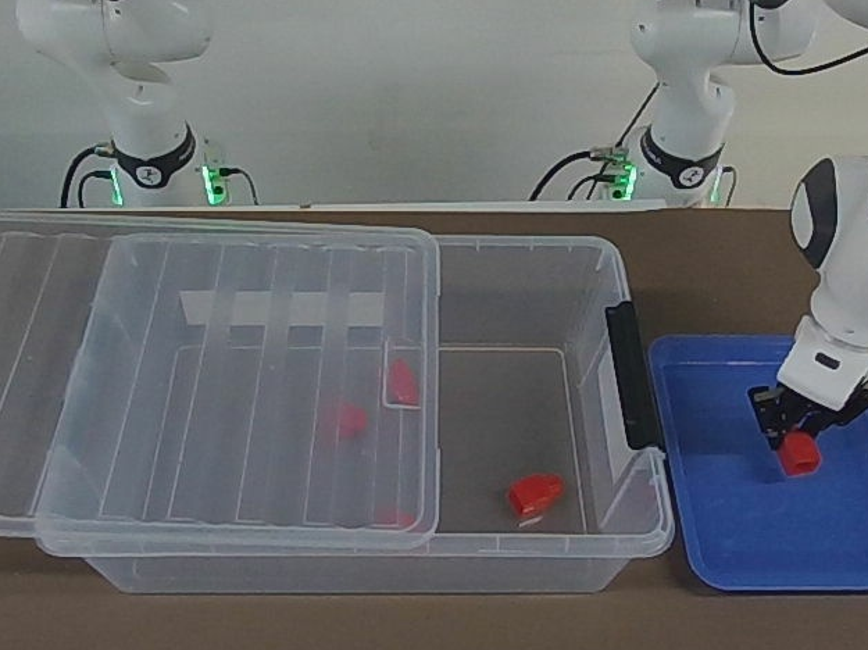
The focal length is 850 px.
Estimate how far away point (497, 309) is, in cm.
114.0
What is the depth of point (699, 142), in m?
1.26
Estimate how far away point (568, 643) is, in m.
0.88
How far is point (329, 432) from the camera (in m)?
0.82
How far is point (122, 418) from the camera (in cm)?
82.4
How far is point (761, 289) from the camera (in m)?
1.16
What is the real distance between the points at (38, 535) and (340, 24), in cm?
126.0
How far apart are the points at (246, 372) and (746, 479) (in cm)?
58.4
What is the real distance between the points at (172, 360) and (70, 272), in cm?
17.1
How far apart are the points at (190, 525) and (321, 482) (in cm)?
12.1
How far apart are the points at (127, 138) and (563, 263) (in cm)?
65.4
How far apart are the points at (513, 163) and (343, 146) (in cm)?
39.2
